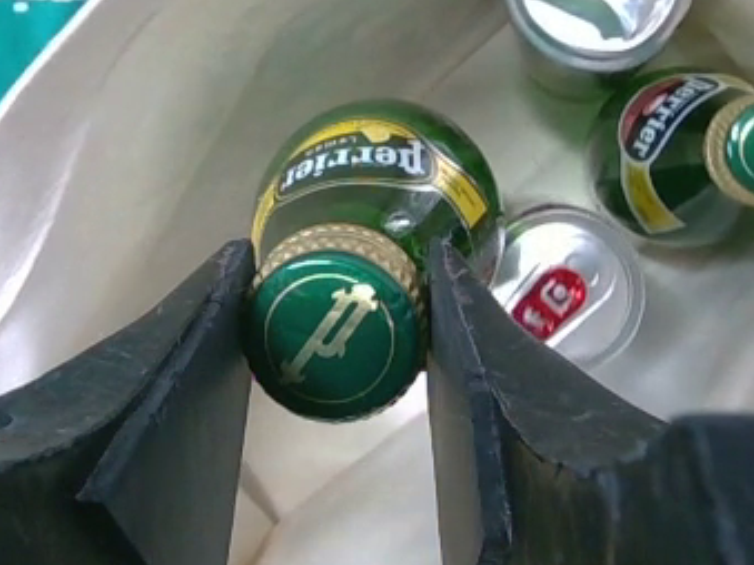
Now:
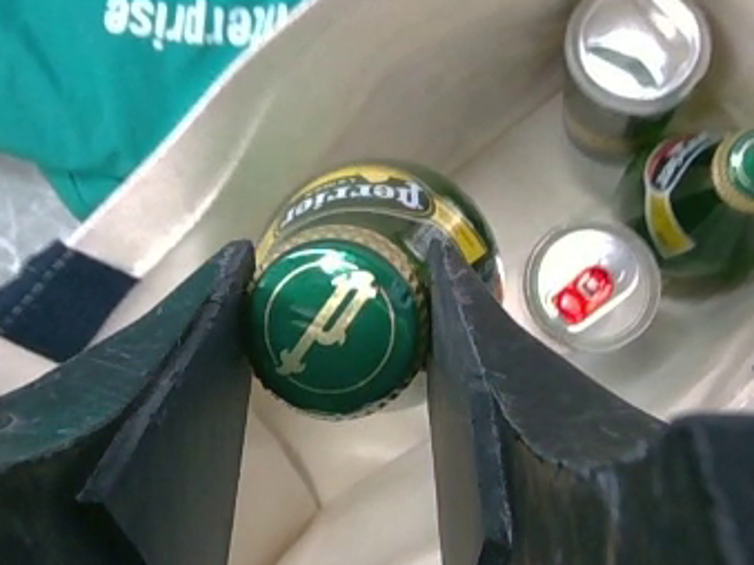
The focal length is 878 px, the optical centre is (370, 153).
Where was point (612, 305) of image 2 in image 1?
[586, 316]
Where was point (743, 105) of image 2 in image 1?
[738, 34]
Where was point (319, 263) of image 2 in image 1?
moved
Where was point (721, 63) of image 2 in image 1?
out of view
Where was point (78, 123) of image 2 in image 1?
out of view
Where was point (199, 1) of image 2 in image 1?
out of view
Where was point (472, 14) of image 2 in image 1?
out of view
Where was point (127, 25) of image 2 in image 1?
out of view
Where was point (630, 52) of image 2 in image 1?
out of view
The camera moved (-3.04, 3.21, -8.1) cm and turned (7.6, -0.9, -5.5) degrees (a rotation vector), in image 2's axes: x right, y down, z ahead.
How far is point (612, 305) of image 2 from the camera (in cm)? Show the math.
Match in image 1: (586, 316)
Lens distortion: small
Without the rotation = (586, 316) rotated by (-7.6, 0.9, 5.5) degrees = (586, 463)
Parallax in y = 463 - 305 = 158 px
Pixels from centre = 463 - 153 = 310 px
Depth = (focal length × move down - pixels from centre × move ahead) / parallax = (878 × 3.21 - 310 × (-8.1)) / 158 = (2818.38 - (-2511)) / 158 = 5329.38 / 158 = 33.7 cm
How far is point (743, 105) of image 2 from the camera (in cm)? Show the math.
Match in image 1: (738, 34)
Lens distortion: small
Without the rotation = (738, 34) rotated by (-7.6, 0.9, 5.5) degrees = (756, 187)
Parallax in y = 187 - 105 = 82 px
Pixels from centre = 187 - 153 = 34 px
Depth = (focal length × move down - pixels from centre × move ahead) / parallax = (878 × 3.21 - 34 × (-8.1)) / 82 = (2818.38 - (-275.4)) / 82 = 3093.78 / 82 = 37.7 cm
